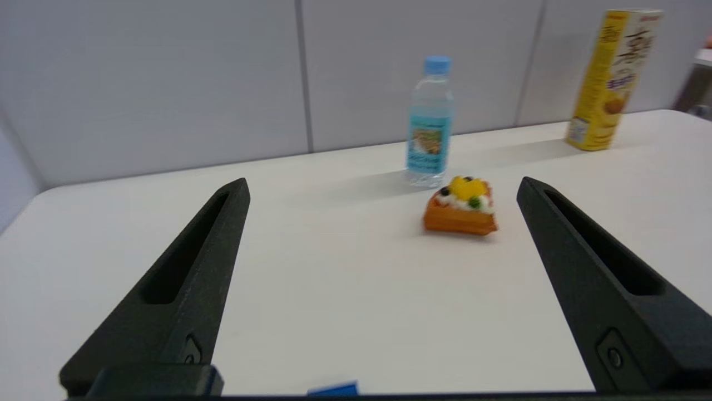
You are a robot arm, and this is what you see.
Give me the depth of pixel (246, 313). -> Around 342 millimeters.
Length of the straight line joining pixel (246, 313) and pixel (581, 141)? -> Around 591 millimeters.
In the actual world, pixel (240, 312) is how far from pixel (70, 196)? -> Around 375 millimeters.
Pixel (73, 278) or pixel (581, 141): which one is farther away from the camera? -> Pixel (581, 141).
